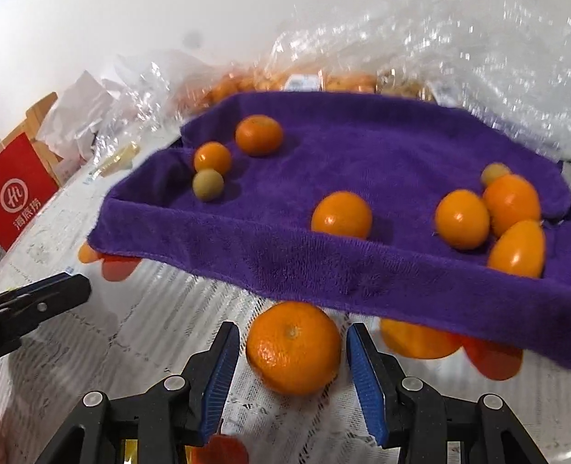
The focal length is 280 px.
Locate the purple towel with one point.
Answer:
(378, 165)

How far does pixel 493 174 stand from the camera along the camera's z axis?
0.16 m

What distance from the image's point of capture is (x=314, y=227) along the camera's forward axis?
5.82 inches

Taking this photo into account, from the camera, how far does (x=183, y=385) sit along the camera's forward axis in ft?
0.23

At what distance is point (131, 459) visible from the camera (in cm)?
8.6

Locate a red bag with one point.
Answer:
(12, 191)

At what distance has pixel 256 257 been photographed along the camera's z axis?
0.451 feet

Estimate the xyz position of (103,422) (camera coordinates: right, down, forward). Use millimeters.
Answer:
(-50, 49, 51)

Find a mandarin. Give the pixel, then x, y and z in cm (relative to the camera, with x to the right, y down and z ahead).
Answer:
(294,347), at (0.3, 4.2, 9.7)

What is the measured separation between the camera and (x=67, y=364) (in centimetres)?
12.6

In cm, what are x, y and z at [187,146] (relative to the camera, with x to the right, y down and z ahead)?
(-8.9, -7.9, 23.9)

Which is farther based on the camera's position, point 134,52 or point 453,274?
point 134,52

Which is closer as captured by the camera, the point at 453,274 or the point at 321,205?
the point at 453,274

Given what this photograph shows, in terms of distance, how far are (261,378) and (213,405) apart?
0.098ft

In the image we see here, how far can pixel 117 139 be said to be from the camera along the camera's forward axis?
31.4 cm

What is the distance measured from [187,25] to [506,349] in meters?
0.63

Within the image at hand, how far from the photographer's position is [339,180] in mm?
205

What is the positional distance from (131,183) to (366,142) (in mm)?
203

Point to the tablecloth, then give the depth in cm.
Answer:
[74, 315], 15.4 cm

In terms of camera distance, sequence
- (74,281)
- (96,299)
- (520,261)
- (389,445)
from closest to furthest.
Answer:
(389,445) → (520,261) → (74,281) → (96,299)

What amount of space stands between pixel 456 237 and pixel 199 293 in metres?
0.15
